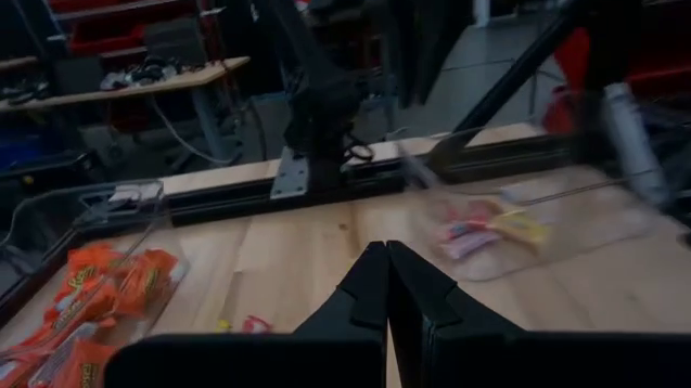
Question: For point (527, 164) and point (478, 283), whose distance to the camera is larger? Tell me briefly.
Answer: Ranking point (527, 164) and point (478, 283) by depth, the farther comes out as point (527, 164).

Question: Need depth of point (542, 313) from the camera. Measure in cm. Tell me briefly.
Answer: The distance from the camera to point (542, 313) is 28.9cm.

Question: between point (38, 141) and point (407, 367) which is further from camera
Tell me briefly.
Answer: Seen from the camera, of point (38, 141) and point (407, 367) the further one is point (38, 141).

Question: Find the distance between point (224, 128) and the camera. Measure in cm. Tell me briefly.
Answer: The camera is separated from point (224, 128) by 293.1cm.

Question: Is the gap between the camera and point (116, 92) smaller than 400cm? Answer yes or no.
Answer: yes

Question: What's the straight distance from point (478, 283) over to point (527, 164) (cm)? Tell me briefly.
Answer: Point (478, 283) and point (527, 164) are 23.2cm apart.

